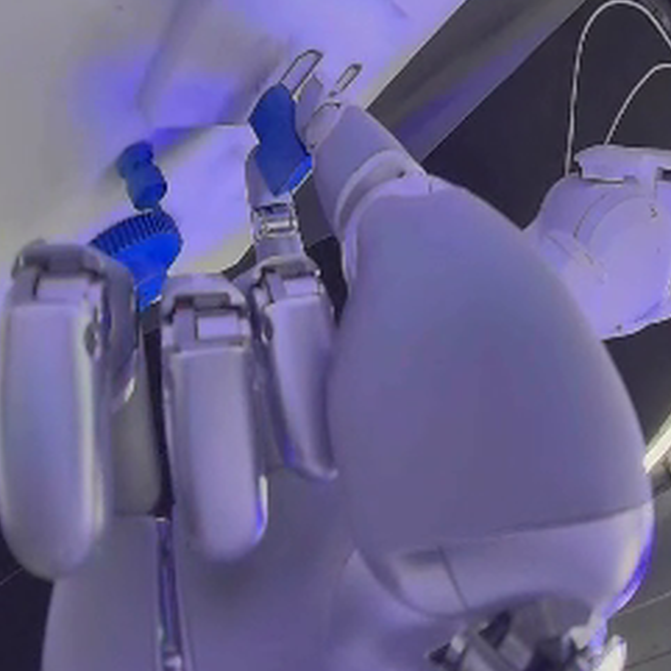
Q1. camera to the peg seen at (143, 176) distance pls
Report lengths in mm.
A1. 117mm, roughly.

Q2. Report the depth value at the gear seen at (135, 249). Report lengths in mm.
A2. The depth is 151mm.

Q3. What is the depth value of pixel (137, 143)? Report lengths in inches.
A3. It's roughly 4.5in from the lens.

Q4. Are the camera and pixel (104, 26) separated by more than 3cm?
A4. Yes

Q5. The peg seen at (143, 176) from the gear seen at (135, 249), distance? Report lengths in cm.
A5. I get 4.2cm.

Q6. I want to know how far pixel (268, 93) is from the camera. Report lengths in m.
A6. About 0.126m from the camera.

